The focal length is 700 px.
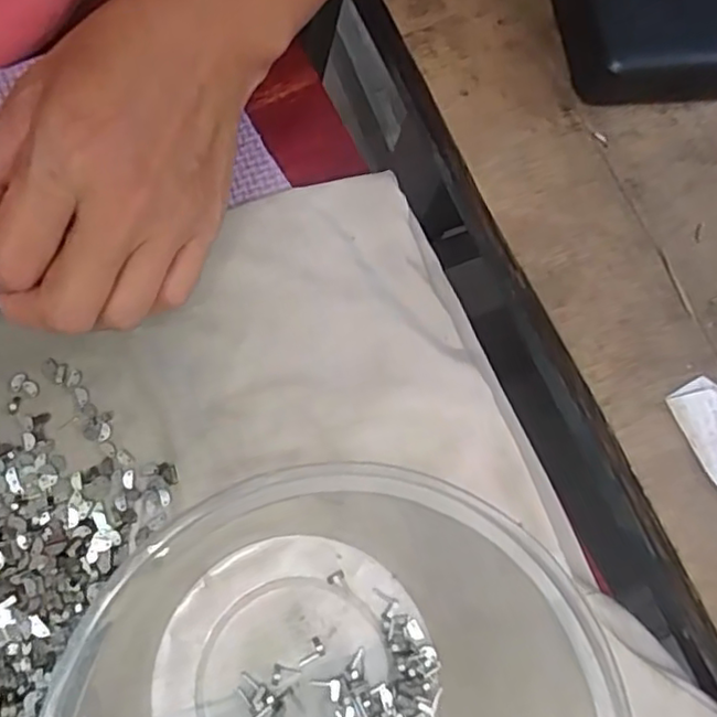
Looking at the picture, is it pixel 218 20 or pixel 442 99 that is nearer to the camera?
pixel 218 20

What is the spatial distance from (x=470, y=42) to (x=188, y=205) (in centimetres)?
14.2

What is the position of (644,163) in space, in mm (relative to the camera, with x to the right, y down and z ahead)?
(112, -78, 286)

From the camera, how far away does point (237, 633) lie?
0.802ft

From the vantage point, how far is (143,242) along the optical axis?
0.217m

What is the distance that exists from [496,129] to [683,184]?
0.076 metres

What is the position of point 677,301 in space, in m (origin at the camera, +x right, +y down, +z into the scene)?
(0.118, -0.022, 0.273)

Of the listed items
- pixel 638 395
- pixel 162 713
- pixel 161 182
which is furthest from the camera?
pixel 638 395

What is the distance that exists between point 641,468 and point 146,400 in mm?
174

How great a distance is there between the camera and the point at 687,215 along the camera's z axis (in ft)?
0.924

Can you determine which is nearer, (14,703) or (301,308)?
(14,703)

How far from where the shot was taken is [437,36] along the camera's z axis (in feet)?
0.927

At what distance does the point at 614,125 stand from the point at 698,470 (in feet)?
0.448

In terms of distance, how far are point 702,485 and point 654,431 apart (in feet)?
0.078

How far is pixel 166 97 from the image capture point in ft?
0.701

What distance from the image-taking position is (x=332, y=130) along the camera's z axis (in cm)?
30.0

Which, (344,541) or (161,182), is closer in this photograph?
(161,182)

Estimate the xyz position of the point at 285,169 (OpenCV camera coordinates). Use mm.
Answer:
(-31, -80, 287)

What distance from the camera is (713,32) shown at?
27.6cm

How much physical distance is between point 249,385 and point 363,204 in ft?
0.293

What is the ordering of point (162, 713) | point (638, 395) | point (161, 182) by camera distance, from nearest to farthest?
point (161, 182) < point (162, 713) < point (638, 395)

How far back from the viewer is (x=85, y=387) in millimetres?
245

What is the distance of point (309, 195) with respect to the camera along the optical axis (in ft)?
0.916
